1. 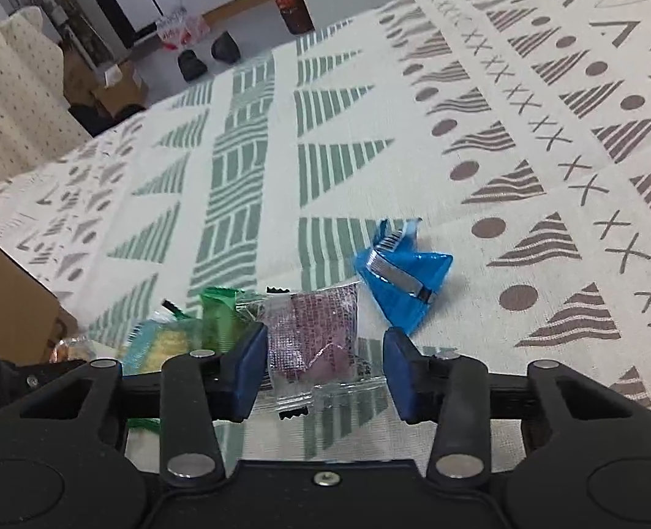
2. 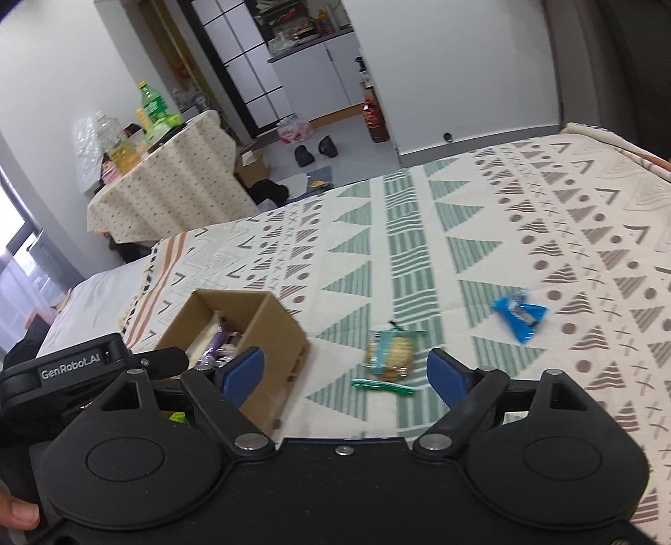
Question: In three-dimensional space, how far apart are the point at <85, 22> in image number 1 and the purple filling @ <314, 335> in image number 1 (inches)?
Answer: roughly 130.1 inches

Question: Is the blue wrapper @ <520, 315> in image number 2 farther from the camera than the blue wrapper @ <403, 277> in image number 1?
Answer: yes

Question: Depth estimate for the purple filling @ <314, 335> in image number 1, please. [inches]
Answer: roughly 5.9 inches

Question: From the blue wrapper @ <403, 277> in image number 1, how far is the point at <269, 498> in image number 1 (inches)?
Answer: roughly 5.9 inches

